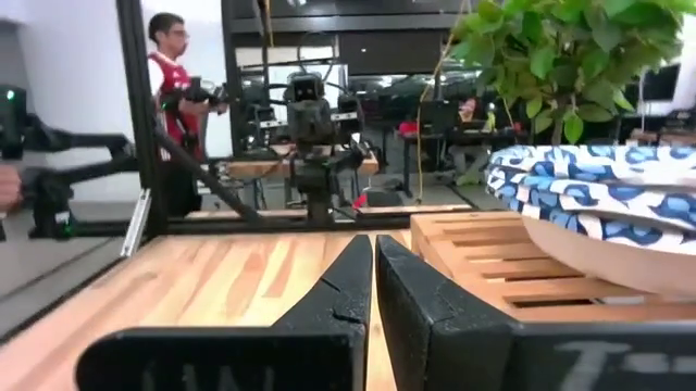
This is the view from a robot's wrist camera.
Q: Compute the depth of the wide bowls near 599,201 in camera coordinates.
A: Its depth is about 8.2 inches.
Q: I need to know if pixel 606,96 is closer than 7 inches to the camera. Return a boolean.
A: false
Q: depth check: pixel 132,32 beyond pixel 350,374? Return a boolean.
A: true
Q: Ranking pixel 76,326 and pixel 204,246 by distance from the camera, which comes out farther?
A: It would be pixel 204,246.
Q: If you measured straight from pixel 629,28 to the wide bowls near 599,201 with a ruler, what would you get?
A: Estimated: 10.3 inches.
